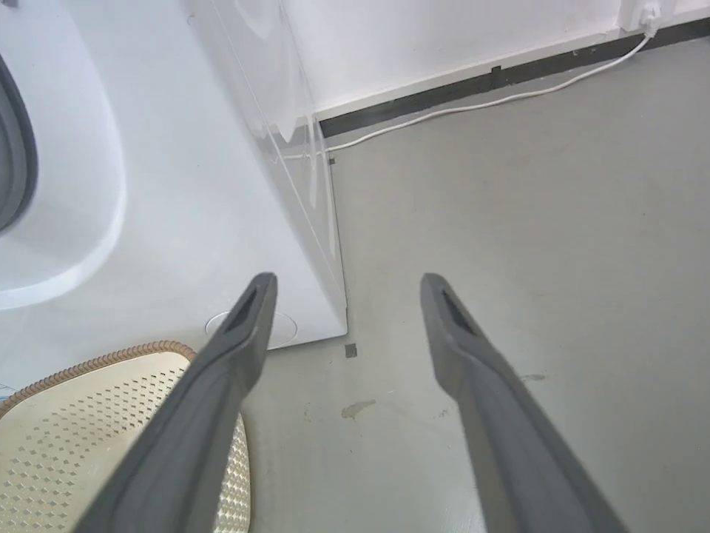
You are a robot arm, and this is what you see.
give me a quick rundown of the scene A white front-loading appliance stands on a grey floor near a white wall, with a cream perforated basket in front of it. A white cable runs along the base of the wall to a plug at the upper right. Two dark gripper fingers reach in from the bottom, and the floor to the right is mostly bare.
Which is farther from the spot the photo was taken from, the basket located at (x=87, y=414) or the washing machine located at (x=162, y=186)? The basket.
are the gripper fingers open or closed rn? The gripper fingers are open, with a clear gap between them.
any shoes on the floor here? No, no shoes in view.
